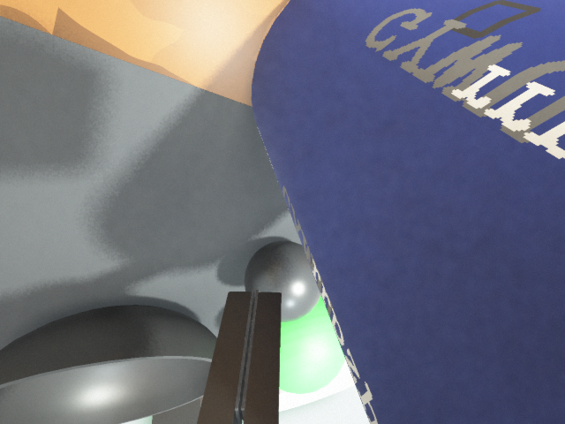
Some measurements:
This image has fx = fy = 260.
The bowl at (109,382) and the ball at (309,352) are one hundred sixty millimetres apart.
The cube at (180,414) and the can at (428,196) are four hundred ten millimetres apart.
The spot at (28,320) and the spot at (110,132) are one hundred thirty-six millimetres apart.
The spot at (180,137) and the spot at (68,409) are two hundred thirteen millimetres apart.
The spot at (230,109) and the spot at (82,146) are fifty millimetres apart.
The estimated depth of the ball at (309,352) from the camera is one hundred forty-seven millimetres.
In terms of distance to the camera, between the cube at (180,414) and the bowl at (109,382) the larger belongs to the cube.
